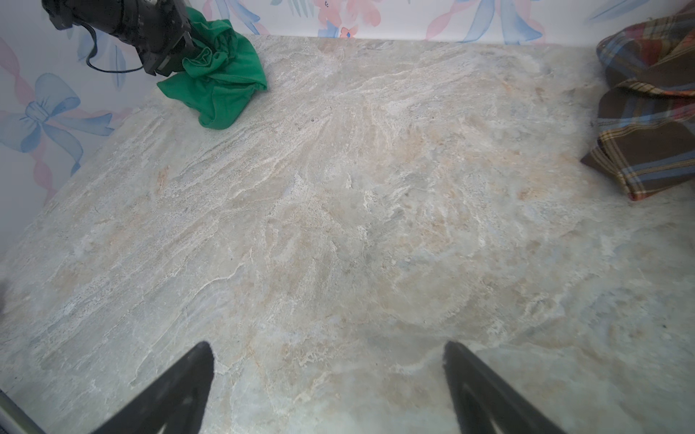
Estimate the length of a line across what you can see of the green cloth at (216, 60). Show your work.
True size ≈ 16.1 cm
Opposite edges: (182, 101), (238, 34)
Size in the image = √((238 − 182)² + (101 − 34)²) = 87 px
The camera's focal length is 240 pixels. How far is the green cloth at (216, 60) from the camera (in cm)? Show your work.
Depth = focal length × true size ÷ size in the image = 240 × 16.1 ÷ 87 = 44.4 cm
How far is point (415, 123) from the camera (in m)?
0.371
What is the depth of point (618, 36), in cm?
31.9
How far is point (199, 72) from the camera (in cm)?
40.6
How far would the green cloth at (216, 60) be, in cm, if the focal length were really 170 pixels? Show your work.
Depth = focal length × true size ÷ size in the image = 170 × 16.1 ÷ 87 = 31.5 cm
